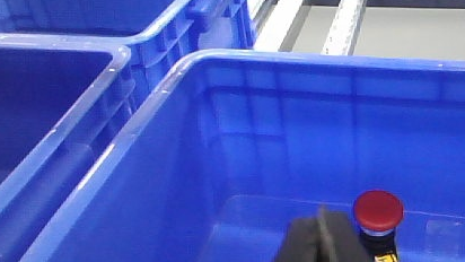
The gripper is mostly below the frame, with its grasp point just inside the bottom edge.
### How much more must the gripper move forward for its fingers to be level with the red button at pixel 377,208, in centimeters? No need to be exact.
27 centimeters.

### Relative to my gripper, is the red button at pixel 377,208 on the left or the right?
Right.

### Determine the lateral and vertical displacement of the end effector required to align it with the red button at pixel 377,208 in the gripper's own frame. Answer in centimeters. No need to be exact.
Right by 5 centimeters, down by 15 centimeters.

